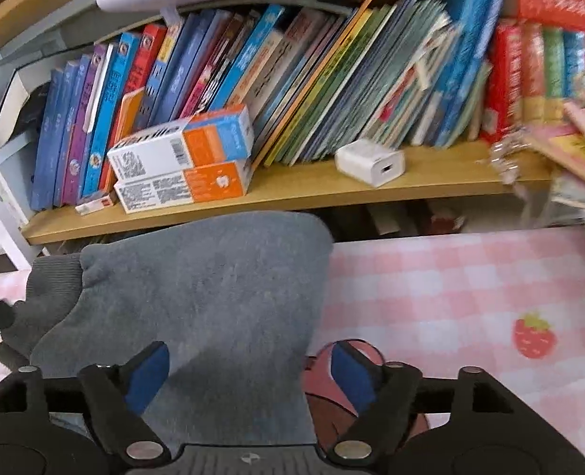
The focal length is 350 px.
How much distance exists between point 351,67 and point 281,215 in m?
0.18

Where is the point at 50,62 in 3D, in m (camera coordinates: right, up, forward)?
(-0.295, 0.232, 0.330)

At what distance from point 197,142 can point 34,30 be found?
0.32 meters

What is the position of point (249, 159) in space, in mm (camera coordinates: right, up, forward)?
(-44, 83, 368)

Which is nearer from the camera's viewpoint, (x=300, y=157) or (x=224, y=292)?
(x=224, y=292)

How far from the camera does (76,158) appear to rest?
0.39m

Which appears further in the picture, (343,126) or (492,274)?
(343,126)

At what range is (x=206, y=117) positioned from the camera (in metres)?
0.33

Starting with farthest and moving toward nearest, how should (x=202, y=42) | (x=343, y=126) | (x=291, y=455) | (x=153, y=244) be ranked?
(x=343, y=126) > (x=202, y=42) > (x=153, y=244) > (x=291, y=455)

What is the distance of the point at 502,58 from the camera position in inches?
11.15

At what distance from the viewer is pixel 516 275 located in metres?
0.26

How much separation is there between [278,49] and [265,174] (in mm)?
134

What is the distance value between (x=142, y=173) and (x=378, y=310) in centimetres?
26.0

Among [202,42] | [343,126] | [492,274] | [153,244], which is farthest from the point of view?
[343,126]

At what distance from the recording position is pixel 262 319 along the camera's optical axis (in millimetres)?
169

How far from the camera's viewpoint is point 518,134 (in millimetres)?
311

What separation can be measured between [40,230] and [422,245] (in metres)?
0.47

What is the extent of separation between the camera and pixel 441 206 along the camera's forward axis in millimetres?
427

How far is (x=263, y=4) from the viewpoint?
0.29m

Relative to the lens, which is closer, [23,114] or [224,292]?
[224,292]

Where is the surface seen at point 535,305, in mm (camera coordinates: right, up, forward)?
(194, -48, 227)

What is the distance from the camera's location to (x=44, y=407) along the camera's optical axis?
5.7 centimetres

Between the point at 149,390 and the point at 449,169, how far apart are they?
0.33m
